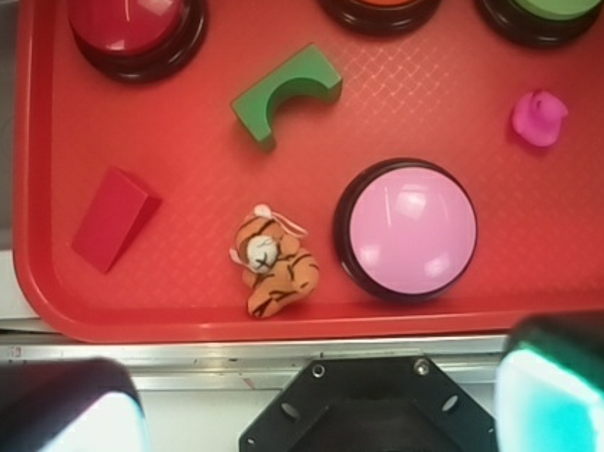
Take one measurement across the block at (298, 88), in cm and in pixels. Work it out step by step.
Physical span ≈ 6.2 cm
Opposite edges: (244, 127), (332, 64)
Span in pixels = √((332 - 244)² + (127 - 64)²) = 108 px
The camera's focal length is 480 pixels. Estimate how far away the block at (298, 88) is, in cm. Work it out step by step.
Distance = focal length · physical span / span in pixels = 480 · 6.2 / 108 = 27.6 cm
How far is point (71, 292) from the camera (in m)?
0.29
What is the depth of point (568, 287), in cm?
29.4
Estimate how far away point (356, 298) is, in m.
0.29
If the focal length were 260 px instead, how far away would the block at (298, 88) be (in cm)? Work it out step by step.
Distance = focal length · physical span / span in pixels = 260 · 6.2 / 108 = 14.9 cm
